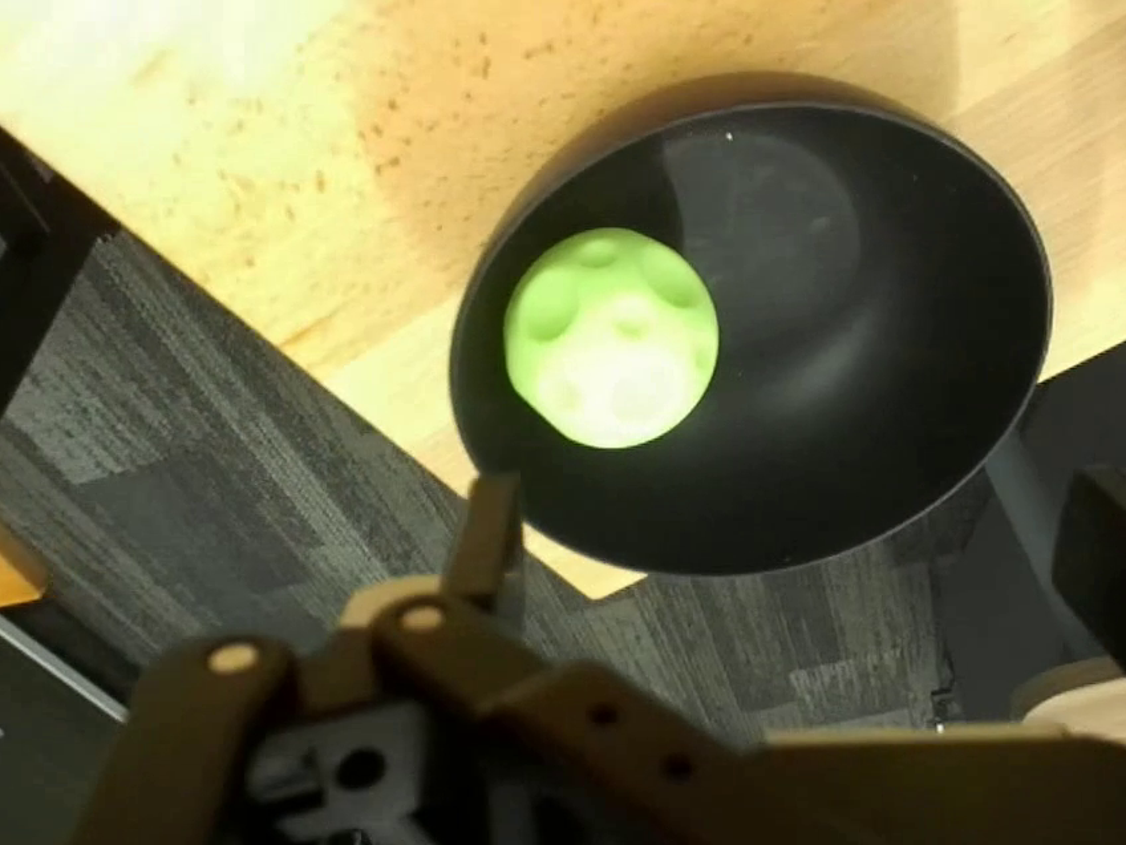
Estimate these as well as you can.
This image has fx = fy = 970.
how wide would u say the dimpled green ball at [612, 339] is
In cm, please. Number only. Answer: 6.1
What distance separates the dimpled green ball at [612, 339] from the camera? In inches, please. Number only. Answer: 10.5
